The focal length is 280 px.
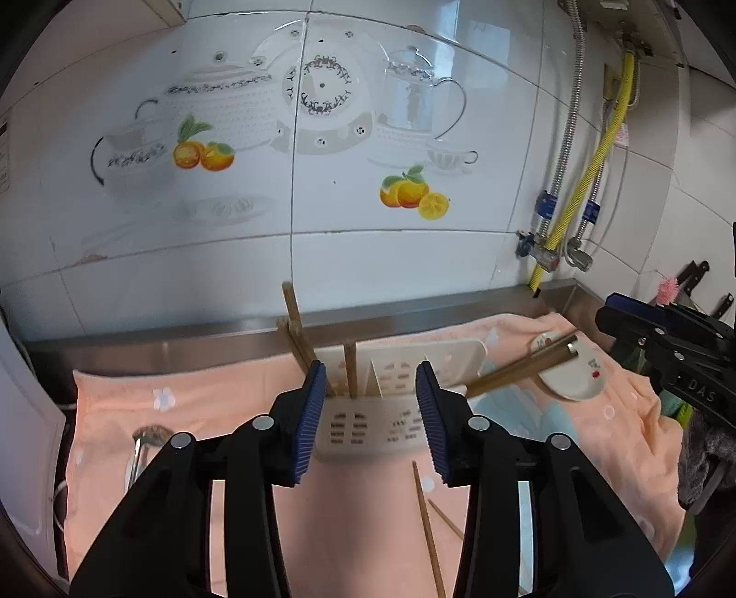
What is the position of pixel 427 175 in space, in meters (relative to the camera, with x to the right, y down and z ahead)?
(0.068, -0.146, 0.314)

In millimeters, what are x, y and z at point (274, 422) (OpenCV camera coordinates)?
(-29, 38, 77)

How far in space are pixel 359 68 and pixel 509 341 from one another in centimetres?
51.6

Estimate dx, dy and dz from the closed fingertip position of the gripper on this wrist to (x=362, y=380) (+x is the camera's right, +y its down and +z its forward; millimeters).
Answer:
(-8, 54, 166)

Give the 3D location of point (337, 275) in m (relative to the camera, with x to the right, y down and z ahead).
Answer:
(-0.040, -0.027, 0.352)

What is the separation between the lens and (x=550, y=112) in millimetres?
305

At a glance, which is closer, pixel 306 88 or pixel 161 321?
pixel 306 88

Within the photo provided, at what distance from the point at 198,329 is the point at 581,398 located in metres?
0.621

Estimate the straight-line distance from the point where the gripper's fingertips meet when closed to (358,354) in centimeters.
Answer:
15.7

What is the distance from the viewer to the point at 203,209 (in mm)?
246

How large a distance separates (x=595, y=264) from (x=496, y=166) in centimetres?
41.8

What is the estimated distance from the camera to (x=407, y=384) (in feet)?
1.069

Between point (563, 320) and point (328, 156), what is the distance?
1.888 ft

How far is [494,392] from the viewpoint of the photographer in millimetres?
423

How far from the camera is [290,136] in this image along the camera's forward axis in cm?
23.9

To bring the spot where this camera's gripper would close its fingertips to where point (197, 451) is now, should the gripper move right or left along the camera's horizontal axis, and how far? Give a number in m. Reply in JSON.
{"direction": "left", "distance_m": 0.050}

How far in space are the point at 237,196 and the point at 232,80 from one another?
0.122 m

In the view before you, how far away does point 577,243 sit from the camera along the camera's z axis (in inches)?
17.25

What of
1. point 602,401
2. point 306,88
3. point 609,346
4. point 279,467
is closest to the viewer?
point 279,467

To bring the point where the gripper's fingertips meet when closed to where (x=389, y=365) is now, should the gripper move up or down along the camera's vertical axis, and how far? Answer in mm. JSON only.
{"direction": "down", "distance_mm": 40}

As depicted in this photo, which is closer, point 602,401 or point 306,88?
point 306,88

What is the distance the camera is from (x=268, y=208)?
0.274m

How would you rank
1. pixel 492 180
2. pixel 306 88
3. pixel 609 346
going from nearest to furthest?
pixel 306 88, pixel 492 180, pixel 609 346

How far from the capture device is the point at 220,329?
1.031ft

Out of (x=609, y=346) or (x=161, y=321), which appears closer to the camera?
(x=161, y=321)

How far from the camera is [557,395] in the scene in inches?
16.28

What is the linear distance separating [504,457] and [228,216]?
30.0 cm
